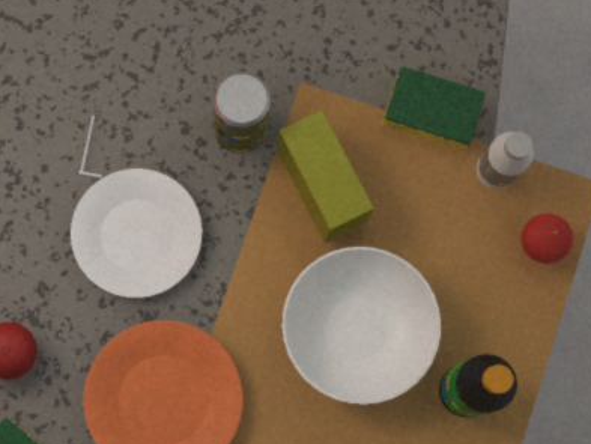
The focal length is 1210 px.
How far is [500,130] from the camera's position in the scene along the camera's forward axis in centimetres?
229.9

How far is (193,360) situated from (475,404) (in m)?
0.340

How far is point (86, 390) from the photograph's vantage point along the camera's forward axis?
1.416 metres

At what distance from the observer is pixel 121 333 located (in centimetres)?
143.3

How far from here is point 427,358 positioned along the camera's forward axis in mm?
1420

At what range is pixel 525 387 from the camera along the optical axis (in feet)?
4.832

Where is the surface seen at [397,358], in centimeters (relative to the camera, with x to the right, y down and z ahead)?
(12.2, 16.4, 145.6)

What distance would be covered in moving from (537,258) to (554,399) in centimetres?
79.9

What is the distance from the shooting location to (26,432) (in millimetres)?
1417

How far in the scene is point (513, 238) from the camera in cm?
151.0

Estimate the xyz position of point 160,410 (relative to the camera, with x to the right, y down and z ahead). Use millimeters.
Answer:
(-162, 226, 1434)

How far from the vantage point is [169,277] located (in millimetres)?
1457

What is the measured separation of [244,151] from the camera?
4.923ft

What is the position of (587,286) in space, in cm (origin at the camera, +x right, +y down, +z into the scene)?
(52.8, 11.9, 224.7)
